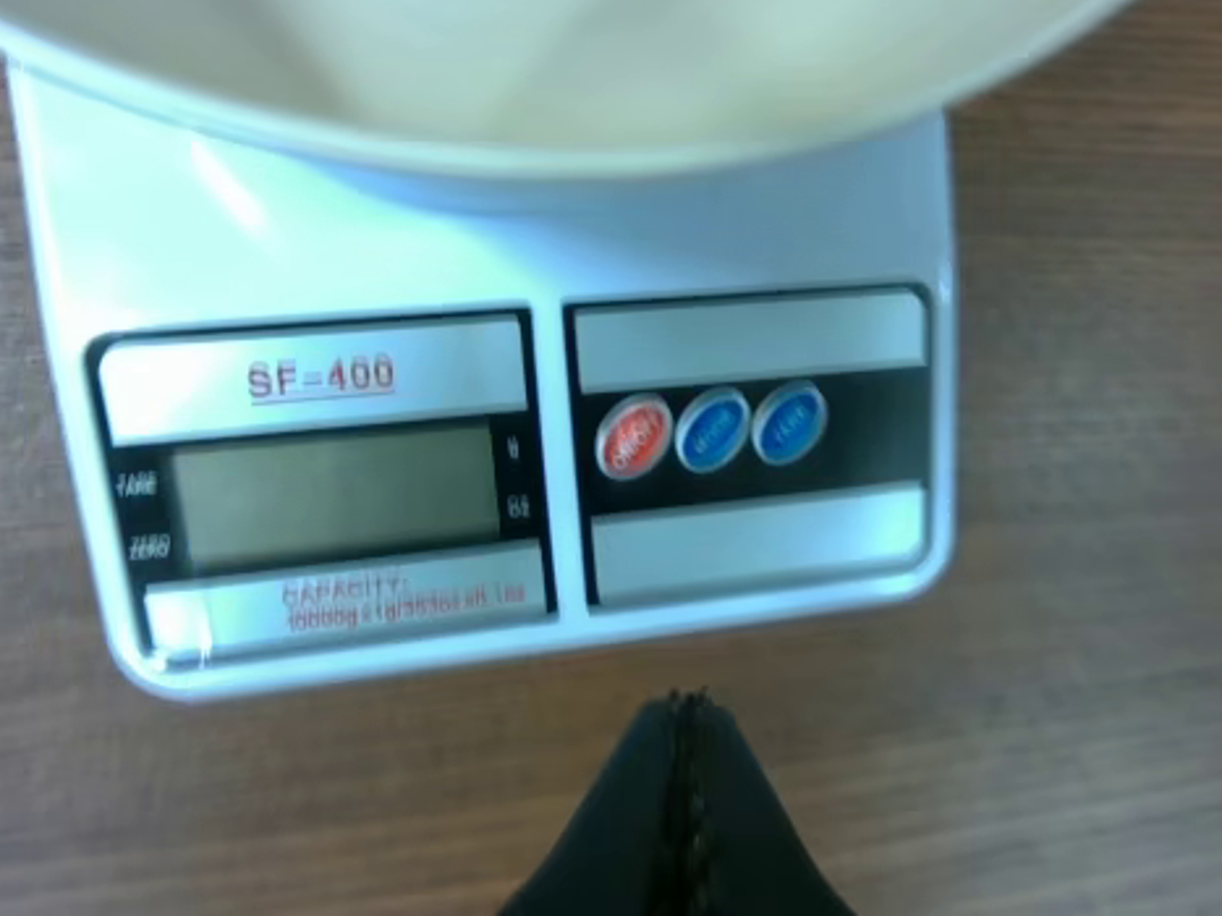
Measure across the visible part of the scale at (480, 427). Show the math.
Real size ≈ 15.0 cm
Edges: (56, 382), (953, 382)
Size in the image = 953 − 56 = 897 px
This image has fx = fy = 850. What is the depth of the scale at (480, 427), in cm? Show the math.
Distance from the camera = focal length × real size / size in the image = 850 × 15.0 / 897 = 14.2 cm
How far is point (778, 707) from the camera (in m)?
0.181
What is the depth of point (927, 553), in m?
0.166
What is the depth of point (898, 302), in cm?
15.5
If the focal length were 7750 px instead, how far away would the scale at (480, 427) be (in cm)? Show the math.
Distance from the camera = focal length × real size / size in the image = 7750 × 15.0 / 897 = 129.6 cm
